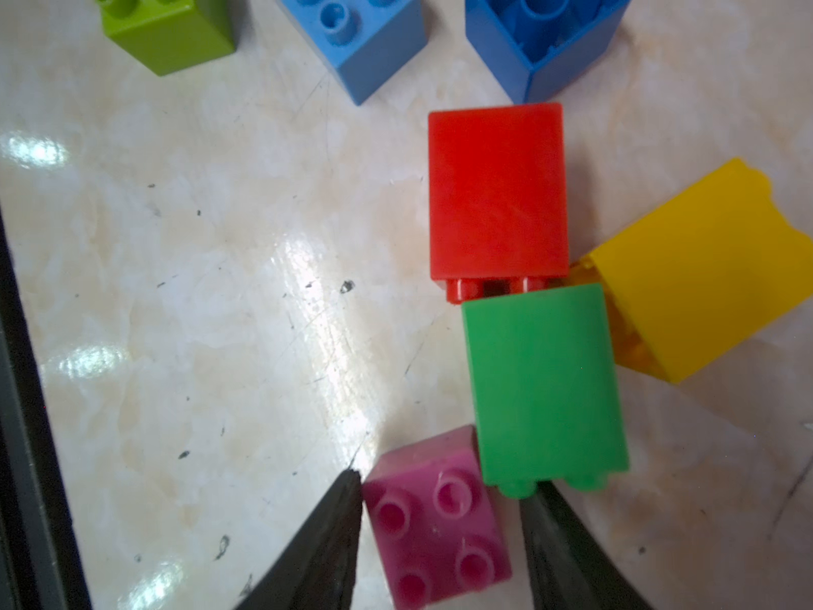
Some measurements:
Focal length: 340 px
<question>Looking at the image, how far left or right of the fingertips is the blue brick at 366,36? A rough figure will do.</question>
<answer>Looks like 0.02 m left.</answer>
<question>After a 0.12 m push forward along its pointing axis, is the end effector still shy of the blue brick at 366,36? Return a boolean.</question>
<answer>false</answer>
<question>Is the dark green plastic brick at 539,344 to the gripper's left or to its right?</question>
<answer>The answer is right.</answer>
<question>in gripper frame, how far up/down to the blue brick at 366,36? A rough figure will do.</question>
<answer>In the tool frame, the vertical correction needed to align with the blue brick at 366,36 is 0.11 m up.</answer>
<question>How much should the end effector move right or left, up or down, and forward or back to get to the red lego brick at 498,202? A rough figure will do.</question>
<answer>Move 0.01 m right, 0.07 m up and 0.02 m forward.</answer>
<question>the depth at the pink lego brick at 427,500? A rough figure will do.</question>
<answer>0.09 m, roughly.</answer>
